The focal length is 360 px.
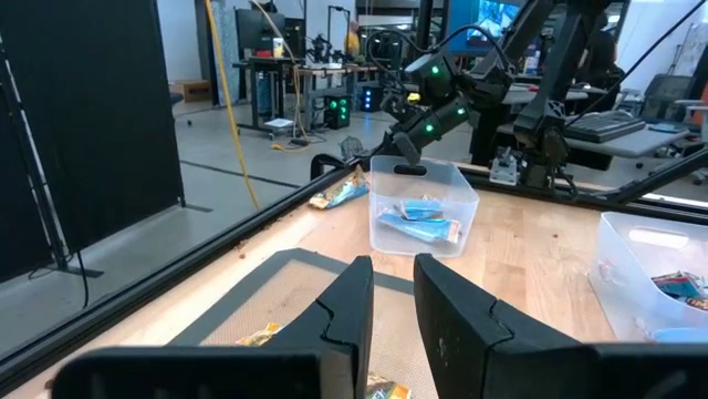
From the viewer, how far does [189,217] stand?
237.9 cm

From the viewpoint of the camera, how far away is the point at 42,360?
0.27m

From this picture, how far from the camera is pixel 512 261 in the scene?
469 millimetres

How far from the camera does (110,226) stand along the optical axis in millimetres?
2015

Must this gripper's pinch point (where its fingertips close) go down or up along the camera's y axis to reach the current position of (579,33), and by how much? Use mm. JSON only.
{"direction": "up", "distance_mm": 309}

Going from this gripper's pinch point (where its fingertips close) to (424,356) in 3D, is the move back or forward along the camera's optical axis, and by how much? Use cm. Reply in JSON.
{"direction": "forward", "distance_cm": 20.2}

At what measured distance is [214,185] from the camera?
115.70 inches

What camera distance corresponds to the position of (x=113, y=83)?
6.296ft

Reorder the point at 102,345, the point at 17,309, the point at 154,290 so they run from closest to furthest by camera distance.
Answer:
the point at 102,345, the point at 154,290, the point at 17,309

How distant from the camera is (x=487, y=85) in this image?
0.59 meters

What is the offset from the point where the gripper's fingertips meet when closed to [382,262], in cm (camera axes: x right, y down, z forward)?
(2.2, 5.5, 34.2)

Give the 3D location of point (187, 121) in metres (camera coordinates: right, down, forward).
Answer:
(-2.376, -1.143, 4.990)

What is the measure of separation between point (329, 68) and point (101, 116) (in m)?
3.42

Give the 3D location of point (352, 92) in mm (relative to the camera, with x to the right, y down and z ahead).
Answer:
(-74, -1731, 5616)

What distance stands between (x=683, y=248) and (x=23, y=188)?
219.1 cm

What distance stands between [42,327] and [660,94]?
6078 mm

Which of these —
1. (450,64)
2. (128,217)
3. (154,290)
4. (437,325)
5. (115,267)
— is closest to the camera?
(437,325)

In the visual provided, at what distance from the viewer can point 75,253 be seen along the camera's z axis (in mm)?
1838

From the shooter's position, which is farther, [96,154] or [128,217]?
[128,217]

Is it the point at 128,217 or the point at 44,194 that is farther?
the point at 128,217

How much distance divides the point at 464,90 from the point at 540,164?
8.95 inches

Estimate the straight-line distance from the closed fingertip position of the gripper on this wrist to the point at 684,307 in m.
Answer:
0.29

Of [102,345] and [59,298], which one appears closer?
[102,345]

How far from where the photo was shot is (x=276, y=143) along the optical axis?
427.3cm

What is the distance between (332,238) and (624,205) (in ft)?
1.77

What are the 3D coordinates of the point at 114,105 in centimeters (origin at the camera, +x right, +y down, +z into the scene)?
(-133.0, -53.2, 194.3)

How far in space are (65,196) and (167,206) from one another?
0.69 m
